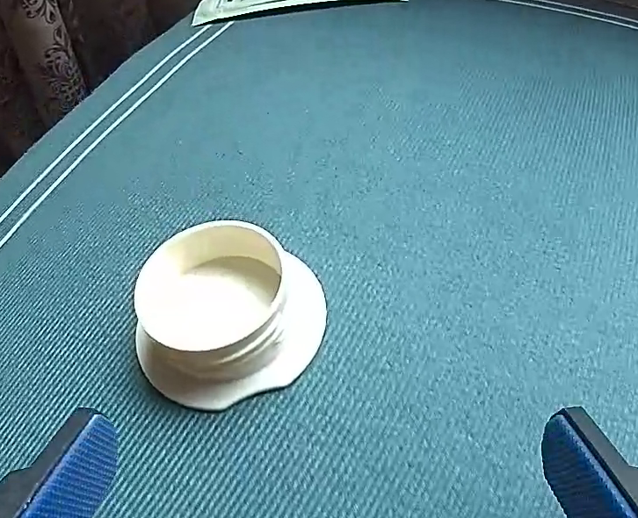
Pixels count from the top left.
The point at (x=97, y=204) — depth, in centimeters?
23.0cm

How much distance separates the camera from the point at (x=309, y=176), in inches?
8.7in

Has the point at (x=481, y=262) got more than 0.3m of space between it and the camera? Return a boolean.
False

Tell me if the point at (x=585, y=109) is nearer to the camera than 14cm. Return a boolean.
False

